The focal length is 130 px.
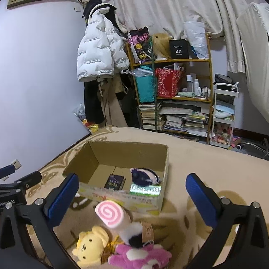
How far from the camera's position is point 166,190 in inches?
12.70

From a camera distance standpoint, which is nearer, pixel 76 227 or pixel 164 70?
pixel 76 227

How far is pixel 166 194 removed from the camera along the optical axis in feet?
1.02

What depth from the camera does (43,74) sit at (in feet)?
3.06

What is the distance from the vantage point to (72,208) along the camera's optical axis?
12.04 inches

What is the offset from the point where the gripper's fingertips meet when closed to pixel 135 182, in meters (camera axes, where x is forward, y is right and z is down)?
(0.152, 0.004, 0.072)

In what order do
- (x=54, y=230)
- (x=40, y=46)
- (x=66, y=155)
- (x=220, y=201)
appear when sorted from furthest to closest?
(x=40, y=46)
(x=66, y=155)
(x=54, y=230)
(x=220, y=201)

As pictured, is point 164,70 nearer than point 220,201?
No

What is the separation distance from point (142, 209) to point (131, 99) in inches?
46.21

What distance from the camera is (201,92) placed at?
3.109 feet

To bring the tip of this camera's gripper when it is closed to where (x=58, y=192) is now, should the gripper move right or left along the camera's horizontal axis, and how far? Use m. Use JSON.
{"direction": "left", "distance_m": 0.053}

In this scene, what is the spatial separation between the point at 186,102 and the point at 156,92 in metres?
0.27

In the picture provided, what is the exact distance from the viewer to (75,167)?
328 millimetres

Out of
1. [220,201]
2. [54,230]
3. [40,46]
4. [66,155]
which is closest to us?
[220,201]

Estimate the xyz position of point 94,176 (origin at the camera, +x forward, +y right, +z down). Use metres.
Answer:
(0.397, -0.133, 0.140)

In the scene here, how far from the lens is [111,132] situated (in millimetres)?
687

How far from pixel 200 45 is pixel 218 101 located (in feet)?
1.65

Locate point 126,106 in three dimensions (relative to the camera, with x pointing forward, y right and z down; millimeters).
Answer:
(1310, -82, -292)

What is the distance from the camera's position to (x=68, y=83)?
3.841 ft

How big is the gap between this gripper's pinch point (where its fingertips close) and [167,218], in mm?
218

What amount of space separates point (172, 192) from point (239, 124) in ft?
4.07

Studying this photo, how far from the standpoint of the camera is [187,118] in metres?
1.06

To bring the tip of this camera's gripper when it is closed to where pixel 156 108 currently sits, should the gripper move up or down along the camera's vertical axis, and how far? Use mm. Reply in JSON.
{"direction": "up", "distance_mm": 259}

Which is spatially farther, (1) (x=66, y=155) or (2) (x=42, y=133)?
(2) (x=42, y=133)

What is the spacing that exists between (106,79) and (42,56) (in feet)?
2.49

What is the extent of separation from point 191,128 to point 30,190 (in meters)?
1.25

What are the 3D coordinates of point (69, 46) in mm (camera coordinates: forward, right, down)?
(1037, -722, -995)
